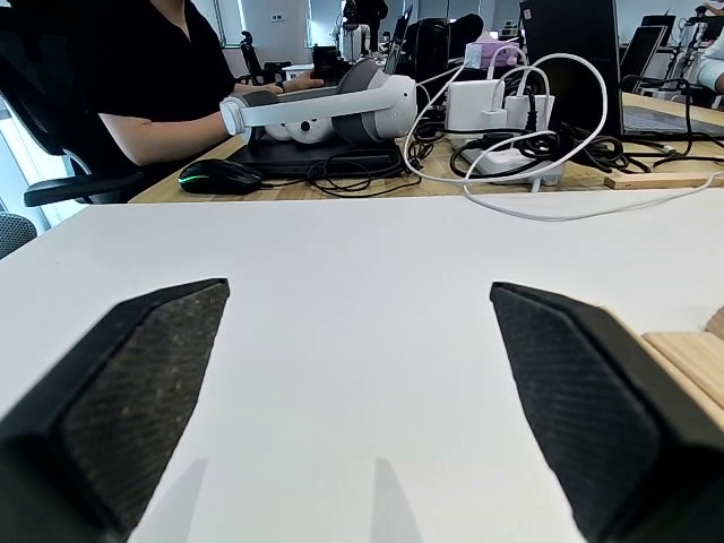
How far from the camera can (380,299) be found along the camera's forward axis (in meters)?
0.25

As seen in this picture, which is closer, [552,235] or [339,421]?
[339,421]

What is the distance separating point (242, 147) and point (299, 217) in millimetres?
308

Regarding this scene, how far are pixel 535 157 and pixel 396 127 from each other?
0.19m

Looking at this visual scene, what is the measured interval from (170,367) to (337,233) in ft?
0.92

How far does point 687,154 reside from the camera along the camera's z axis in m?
0.52

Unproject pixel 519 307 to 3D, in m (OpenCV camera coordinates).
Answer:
(0.039, 0.006, 0.084)

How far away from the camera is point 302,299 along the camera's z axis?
0.836ft

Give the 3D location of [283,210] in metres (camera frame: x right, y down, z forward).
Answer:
(-0.090, -0.082, 0.402)

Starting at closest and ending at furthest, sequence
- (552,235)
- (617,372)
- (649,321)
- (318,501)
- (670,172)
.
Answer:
(617,372), (318,501), (649,321), (552,235), (670,172)

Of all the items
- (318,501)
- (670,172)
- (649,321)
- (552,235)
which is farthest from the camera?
(670,172)

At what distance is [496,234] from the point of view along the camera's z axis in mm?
325

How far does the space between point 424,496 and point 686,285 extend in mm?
249

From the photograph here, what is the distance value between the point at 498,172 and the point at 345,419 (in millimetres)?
393

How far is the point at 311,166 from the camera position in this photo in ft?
1.62

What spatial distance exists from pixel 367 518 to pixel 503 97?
0.56m

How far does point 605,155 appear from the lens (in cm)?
44.7

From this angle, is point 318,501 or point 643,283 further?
point 643,283

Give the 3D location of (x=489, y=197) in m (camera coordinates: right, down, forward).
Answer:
(0.151, -0.098, 0.399)

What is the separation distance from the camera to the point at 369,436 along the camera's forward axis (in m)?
0.16

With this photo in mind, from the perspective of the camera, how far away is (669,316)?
0.723 feet

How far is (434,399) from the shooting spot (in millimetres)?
176
